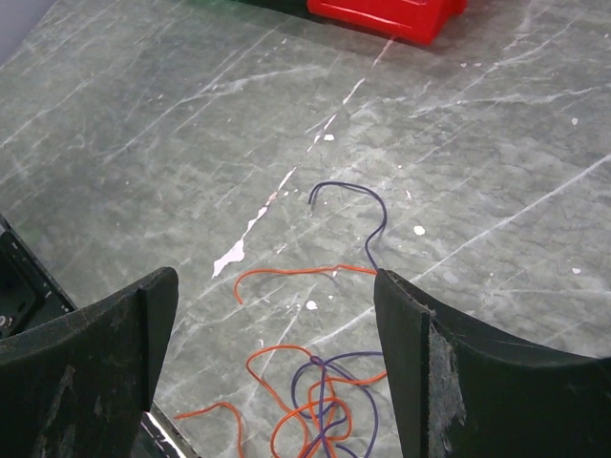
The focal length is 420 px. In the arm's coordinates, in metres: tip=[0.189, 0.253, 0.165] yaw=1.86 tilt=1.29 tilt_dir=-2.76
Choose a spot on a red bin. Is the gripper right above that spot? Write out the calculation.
Red bin: at (410, 19)
Going straight down, the gripper lands at: (360, 339)
Offset right in the picture ≈ 0.064 m
Offset up in the picture ≈ 0.232 m
Picture right, in the arm's axes = (cos(yaw), sin(yaw)) = (cos(1.86), sin(1.86)) = (-0.285, 0.958)
Picture up, in the arm's axes = (-sin(yaw), cos(yaw)) = (-0.958, -0.285)
Move = offset right × picture right + offset up × picture up = 0.064 × (-0.285, 0.958) + 0.232 × (-0.958, -0.285) = (-0.240, -0.005) m
Goal = tip + move = (0.189, 0.253) + (-0.240, -0.005) = (-0.051, 0.248) m
Length of the move = √((-0.240)² + (-0.005)²) = 0.240 m
Lined up (within 0.02 m)? 0.240 ≥ 0.02, so no
